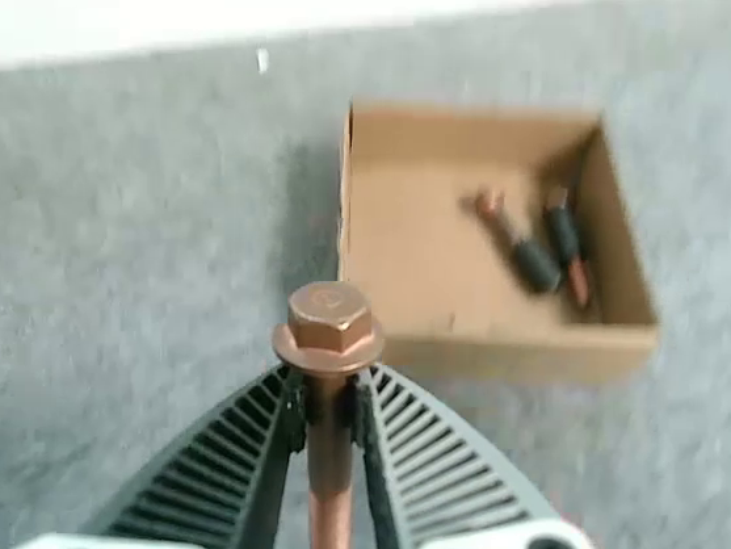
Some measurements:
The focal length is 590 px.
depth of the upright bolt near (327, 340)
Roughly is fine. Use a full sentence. The distance from the camera to the upright bolt near (327, 340) is 0.11 m.
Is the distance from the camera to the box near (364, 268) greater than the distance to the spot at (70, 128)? no
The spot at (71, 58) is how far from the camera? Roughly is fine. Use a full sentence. The camera sees the spot at (71, 58) at a depth of 0.44 m.
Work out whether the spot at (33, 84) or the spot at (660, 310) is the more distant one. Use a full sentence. Of the spot at (33, 84) and the spot at (660, 310), the one sitting further away is the spot at (33, 84).
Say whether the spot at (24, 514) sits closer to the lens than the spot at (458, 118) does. yes
